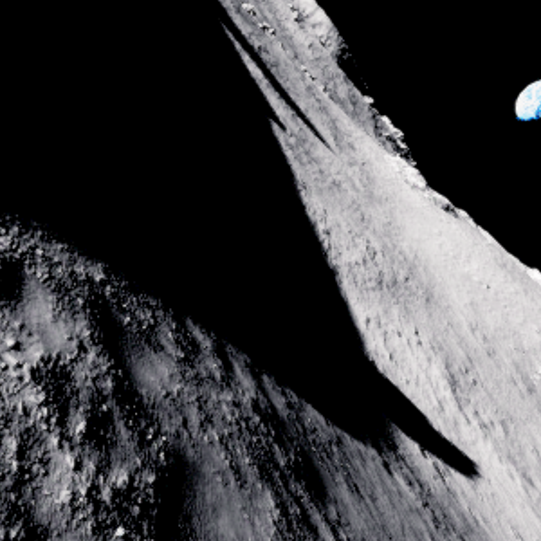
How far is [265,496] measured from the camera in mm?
5490

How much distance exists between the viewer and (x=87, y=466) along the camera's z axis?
331 cm

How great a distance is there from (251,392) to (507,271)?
78.9m

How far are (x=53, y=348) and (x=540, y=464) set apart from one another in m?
43.3

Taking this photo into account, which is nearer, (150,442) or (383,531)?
(150,442)

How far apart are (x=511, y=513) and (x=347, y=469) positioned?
23.6 m

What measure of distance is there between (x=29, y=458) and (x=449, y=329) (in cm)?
4991

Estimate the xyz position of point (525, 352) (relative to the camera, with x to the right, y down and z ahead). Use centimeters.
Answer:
(2708, 900, 6355)

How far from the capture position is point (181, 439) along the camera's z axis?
4620mm

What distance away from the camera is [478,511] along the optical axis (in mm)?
25759

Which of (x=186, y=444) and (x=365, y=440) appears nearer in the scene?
(x=186, y=444)

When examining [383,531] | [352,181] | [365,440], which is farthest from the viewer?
[352,181]

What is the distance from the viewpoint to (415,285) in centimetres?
5215

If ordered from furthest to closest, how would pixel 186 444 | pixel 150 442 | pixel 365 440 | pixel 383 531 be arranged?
pixel 365 440 → pixel 383 531 → pixel 186 444 → pixel 150 442

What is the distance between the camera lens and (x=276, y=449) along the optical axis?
274 inches

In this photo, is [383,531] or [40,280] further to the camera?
[383,531]

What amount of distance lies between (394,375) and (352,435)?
18.2 meters

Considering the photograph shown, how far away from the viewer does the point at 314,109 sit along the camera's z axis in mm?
79062

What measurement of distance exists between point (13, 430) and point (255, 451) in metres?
3.56

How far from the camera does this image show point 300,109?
7202 cm

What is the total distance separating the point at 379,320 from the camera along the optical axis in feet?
126

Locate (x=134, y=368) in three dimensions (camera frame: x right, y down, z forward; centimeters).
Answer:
(-115, 83, 473)

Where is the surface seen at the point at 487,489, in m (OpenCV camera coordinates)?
(11.04, 11.35, 30.10)
